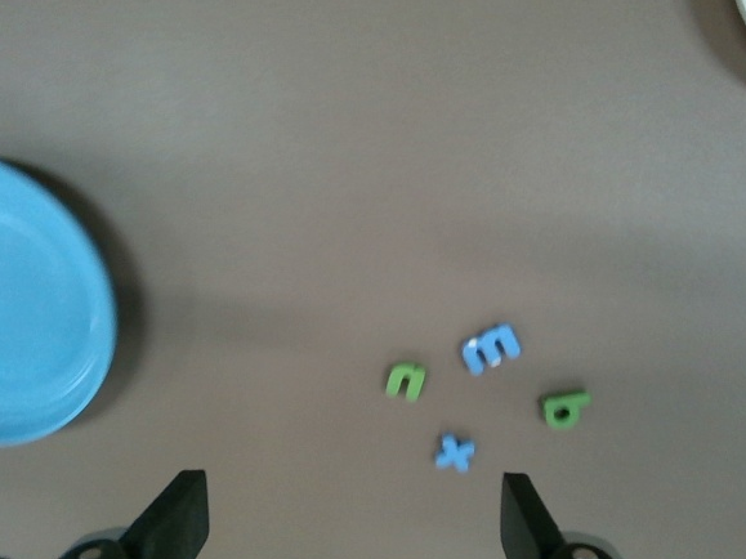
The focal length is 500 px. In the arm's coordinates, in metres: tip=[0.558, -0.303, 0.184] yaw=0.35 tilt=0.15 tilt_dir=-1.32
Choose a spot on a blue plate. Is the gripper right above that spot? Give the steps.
Blue plate: pixel (41, 300)
Going straight down, the gripper lands at: (374, 337)
Offset right in the picture: about -0.228 m
Offset up in the picture: about 0.031 m
Picture right, in the arm's axes = (cos(yaw), sin(yaw)) = (cos(0.35), sin(0.35)) = (0.939, 0.343)
Picture up, in the arm's axes = (-sin(yaw), cos(yaw)) = (-0.343, 0.939)
Move = offset right * picture right + offset up * picture up = -0.228 * (0.939, 0.343) + 0.031 * (-0.343, 0.939) = (-0.225, -0.049) m
New position = tip + move = (0.558, -0.303) + (-0.225, -0.049) = (0.333, -0.352) m
Distance to move = sqrt((-0.225)^2 + (-0.049)^2) = 0.230 m
Lined up (within 0.02 m)? 0.230 >= 0.02, so no
